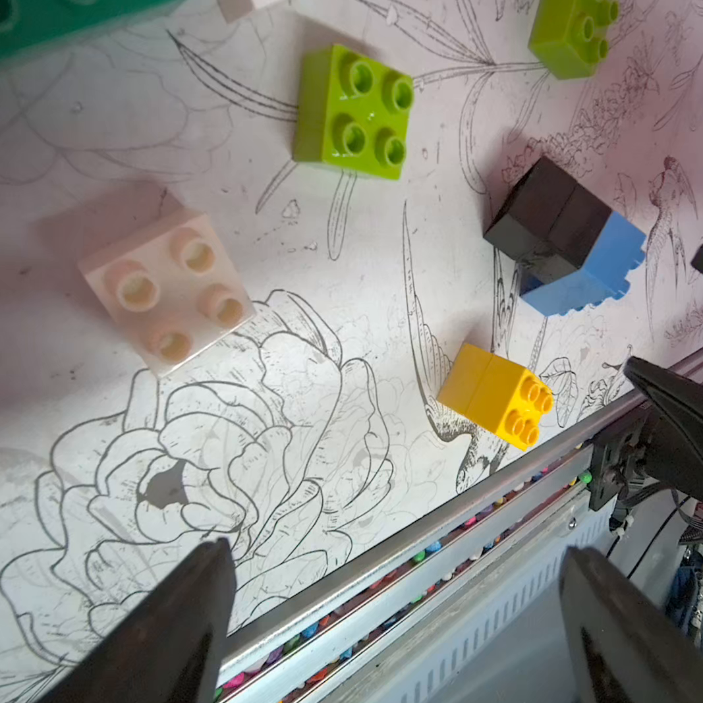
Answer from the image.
To line the gripper up with the lime brick at [353, 94], it should move 1.5 centimeters to the left and 8.4 centimeters up.
The horizontal offset in the image from the tool tip to the square yellow brick at [494, 391] is 4.2 centimeters to the right.
Depth-wise, along the approach, the square yellow brick at [494, 391] lies in front of the fingers by 10.8 centimeters.
The distance between the lens and the lime brick at [353, 94] is 13.2 centimeters.
